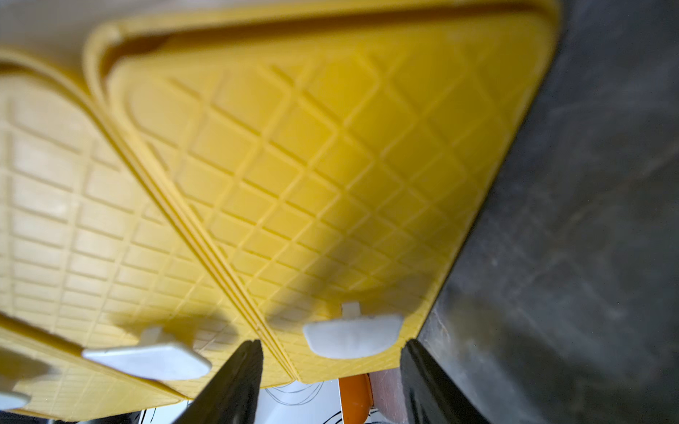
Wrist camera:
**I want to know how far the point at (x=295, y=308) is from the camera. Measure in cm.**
Approximately 8.8 cm.

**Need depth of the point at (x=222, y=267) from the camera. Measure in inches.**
Approximately 2.6 in.

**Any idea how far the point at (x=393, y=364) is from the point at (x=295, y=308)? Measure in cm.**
Approximately 11.5 cm.

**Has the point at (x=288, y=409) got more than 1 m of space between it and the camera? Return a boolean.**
False

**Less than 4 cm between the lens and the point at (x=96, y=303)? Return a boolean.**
False

